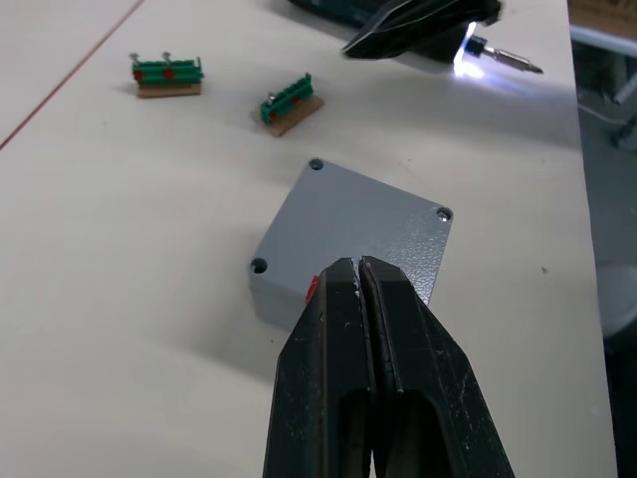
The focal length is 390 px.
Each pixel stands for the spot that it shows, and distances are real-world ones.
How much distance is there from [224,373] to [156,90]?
0.674 ft

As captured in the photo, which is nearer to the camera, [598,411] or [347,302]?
[347,302]

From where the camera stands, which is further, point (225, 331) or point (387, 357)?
point (225, 331)

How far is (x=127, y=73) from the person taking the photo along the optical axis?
29.2 centimetres

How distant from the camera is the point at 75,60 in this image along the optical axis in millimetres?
294

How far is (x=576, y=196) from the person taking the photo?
28.7 centimetres

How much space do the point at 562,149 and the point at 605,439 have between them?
0.213m

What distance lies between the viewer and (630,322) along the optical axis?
314 millimetres

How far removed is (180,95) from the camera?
0.282 metres

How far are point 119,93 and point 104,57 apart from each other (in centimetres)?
4.5

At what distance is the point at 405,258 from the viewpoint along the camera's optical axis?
0.170 m

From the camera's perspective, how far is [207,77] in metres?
0.299

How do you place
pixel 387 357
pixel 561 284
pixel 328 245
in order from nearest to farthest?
1. pixel 387 357
2. pixel 328 245
3. pixel 561 284

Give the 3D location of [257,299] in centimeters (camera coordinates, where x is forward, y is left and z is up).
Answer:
(18.0, 2.8, -2.8)

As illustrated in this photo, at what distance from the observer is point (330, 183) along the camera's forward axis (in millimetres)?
187

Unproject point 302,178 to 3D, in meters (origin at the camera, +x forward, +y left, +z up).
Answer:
(0.187, 0.008, 0.029)

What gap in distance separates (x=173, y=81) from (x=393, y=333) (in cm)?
27.3

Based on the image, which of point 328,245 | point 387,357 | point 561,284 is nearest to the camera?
point 387,357

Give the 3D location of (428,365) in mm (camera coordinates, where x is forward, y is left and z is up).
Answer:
(61, -17, -20)

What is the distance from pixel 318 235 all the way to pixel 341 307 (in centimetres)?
10.2

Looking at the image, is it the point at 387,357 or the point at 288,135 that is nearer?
the point at 387,357

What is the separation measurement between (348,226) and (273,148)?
11.9 cm

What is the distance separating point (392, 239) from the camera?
174 mm
